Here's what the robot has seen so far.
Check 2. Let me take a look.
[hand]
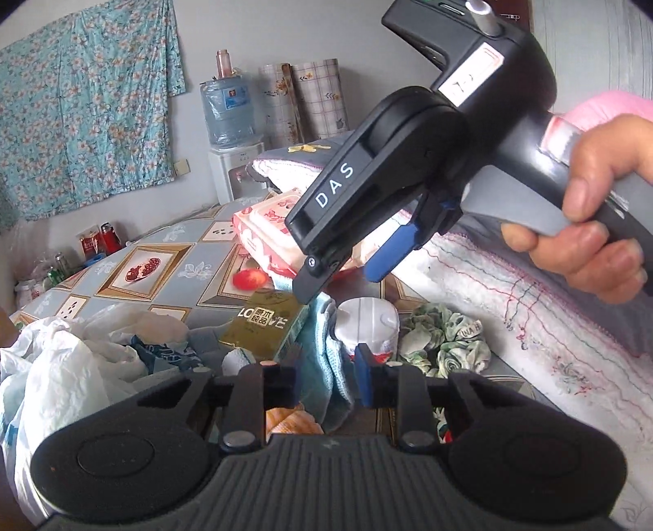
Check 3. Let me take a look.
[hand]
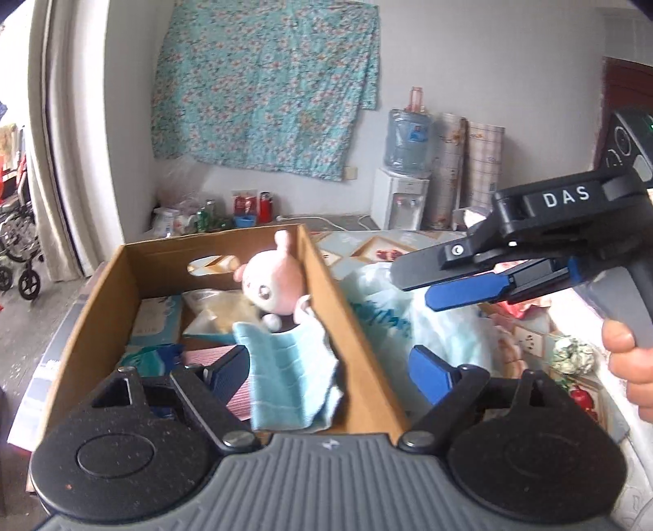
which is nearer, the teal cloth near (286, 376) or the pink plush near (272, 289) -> The teal cloth
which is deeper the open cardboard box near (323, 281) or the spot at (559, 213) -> The open cardboard box near (323, 281)
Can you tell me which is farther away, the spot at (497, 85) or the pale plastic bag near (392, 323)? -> The spot at (497, 85)
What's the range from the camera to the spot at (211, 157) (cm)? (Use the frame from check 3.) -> 177.2 cm
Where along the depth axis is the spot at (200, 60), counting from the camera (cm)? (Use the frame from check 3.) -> 141.0 cm
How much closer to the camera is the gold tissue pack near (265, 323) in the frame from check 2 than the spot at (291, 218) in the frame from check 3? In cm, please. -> 178.9 cm
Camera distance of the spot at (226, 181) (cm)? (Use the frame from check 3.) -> 185.4 cm
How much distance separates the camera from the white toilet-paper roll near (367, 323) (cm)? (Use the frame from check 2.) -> 20.0 cm
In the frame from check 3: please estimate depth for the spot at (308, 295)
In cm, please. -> 39.4 cm
